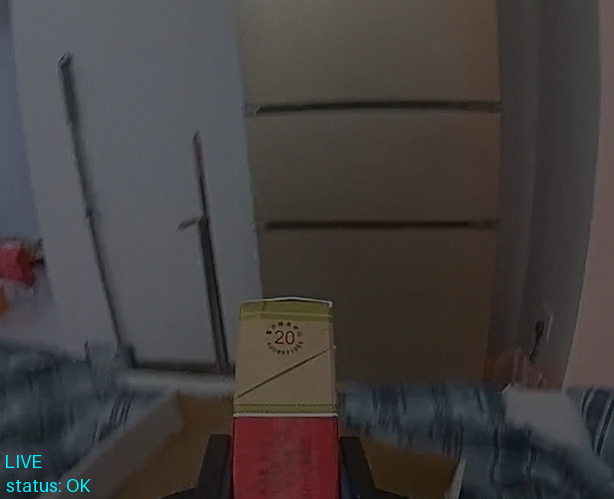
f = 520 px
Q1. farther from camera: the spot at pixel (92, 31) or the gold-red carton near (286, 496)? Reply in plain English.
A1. Of the spot at pixel (92, 31) and the gold-red carton near (286, 496), the camera is farther from the spot at pixel (92, 31).

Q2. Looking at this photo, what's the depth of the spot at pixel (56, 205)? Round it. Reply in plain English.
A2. The distance between the camera and the spot at pixel (56, 205) comes out to 1.7 meters.

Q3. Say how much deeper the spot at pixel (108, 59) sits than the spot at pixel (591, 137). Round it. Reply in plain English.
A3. Along the optical axis, the spot at pixel (108, 59) is offset behind the spot at pixel (591, 137) by 0.5 meters.

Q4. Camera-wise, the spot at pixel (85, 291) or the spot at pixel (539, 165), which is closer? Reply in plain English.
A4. Measured from the camera, the closer of the spot at pixel (85, 291) and the spot at pixel (539, 165) is the spot at pixel (539, 165).

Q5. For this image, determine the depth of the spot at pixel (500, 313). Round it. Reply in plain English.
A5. From the viewpoint of this photo, the spot at pixel (500, 313) is 1.7 meters away.

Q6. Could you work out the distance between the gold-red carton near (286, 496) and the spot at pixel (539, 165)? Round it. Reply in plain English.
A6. As the crow flies, the gold-red carton near (286, 496) to the spot at pixel (539, 165) is 1.6 meters.

